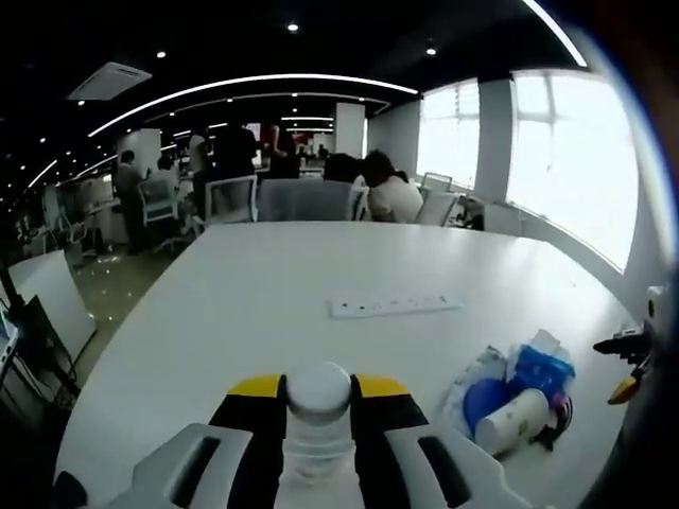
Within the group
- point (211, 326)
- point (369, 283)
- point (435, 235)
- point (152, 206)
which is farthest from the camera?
point (152, 206)

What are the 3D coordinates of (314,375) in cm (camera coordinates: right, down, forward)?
(-0.8, 4.8, 9.3)

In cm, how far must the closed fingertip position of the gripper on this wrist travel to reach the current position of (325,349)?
21.9

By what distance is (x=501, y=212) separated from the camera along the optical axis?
1.398 m

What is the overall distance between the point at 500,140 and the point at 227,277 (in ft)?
9.928

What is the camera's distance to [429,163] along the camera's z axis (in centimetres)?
348.6

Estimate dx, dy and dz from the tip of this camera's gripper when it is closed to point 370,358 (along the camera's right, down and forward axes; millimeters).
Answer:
(58, 84, 187)

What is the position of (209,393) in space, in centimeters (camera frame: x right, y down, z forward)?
(-17.2, 17.6, 24.5)

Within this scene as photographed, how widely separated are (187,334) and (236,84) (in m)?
5.031

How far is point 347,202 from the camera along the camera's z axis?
104.5cm

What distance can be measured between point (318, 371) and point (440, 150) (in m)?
4.031

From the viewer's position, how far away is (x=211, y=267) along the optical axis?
54.9cm

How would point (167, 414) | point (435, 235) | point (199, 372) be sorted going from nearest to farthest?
1. point (167, 414)
2. point (199, 372)
3. point (435, 235)

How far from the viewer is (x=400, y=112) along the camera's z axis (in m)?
3.960

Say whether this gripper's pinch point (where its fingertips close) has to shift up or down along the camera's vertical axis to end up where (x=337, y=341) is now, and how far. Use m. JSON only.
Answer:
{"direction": "down", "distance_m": 0.066}

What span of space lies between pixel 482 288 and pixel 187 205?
290.4 cm

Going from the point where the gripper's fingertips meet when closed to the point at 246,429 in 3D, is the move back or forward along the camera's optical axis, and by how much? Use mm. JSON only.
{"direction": "back", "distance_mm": 67}

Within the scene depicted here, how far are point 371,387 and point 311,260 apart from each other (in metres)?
0.496

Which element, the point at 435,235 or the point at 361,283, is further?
the point at 435,235

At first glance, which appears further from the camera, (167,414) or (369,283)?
(369,283)

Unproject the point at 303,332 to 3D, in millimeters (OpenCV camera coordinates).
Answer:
(-48, 107, 361)

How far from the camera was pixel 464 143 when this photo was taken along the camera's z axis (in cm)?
252.8

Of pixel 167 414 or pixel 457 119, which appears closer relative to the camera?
pixel 167 414

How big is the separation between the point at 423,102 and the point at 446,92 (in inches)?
27.67

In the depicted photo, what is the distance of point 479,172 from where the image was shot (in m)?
2.332

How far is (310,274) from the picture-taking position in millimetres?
517

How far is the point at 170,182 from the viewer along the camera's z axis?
203.1cm
